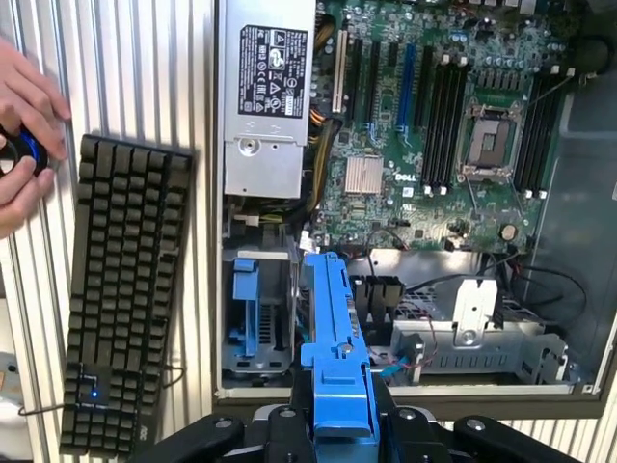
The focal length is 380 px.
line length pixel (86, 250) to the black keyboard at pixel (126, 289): 6.7 cm
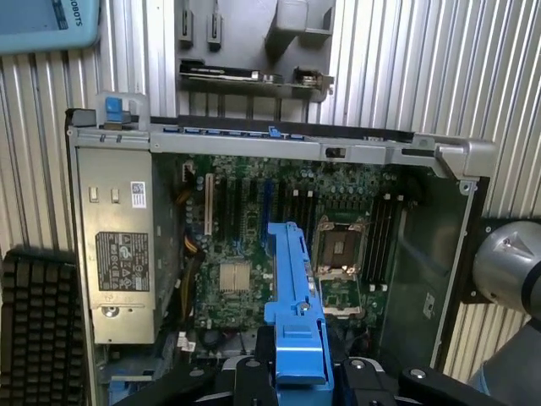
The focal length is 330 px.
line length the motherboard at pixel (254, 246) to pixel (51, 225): 30.6 cm
